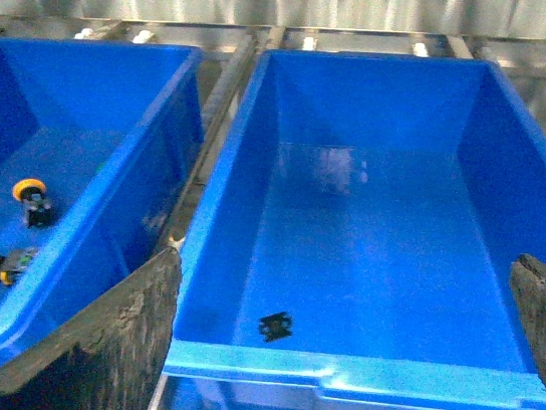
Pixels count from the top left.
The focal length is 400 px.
For the small black clip, is its width over 40 mm? True or false?
False
The small black clip, length end to end? In millimeters, please. Roughly is fine. Just the number.
38
Which of the small black clip and the deep blue crate near <381, 184> is the camera farther from?
deep blue crate
